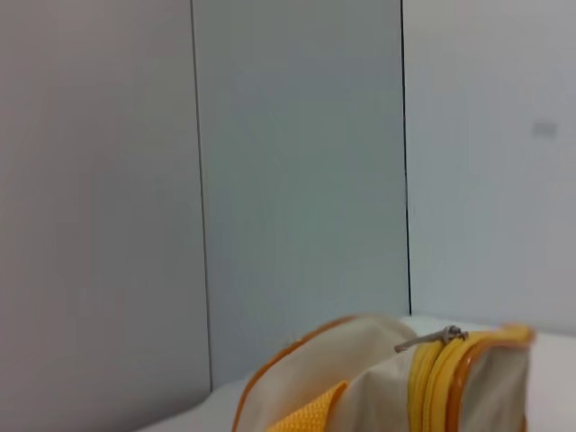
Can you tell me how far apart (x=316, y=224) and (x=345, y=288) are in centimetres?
10.7

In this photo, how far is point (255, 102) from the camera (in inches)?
24.24

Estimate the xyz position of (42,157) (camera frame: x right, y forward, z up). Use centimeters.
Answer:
(-19.2, 44.4, 4.9)

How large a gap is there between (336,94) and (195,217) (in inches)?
11.13

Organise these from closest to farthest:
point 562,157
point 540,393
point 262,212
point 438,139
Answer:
point 540,393, point 262,212, point 562,157, point 438,139

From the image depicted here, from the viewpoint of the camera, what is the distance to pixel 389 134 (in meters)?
0.820

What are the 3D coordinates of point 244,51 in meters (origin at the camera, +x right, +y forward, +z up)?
(-0.041, 0.603, 0.183)

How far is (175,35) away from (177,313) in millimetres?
272

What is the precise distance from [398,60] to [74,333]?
60.8cm

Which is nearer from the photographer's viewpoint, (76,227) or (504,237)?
(76,227)

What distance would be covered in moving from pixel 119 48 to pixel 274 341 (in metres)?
0.360

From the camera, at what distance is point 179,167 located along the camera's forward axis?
0.542m

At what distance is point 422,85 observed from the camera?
0.825m

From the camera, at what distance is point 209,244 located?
0.570 metres

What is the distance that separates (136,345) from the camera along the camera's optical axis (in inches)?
20.05

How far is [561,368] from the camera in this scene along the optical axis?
0.589 m

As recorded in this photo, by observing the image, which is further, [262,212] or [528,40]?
[528,40]

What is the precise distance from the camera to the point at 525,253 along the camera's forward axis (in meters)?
0.756

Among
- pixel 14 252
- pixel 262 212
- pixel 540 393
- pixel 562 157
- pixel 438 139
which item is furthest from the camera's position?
pixel 438 139

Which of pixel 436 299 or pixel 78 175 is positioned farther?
pixel 436 299

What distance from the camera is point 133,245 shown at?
50.6 cm

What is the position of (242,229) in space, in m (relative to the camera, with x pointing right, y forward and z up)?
(-0.044, 0.605, -0.013)

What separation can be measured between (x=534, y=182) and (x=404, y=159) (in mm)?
189
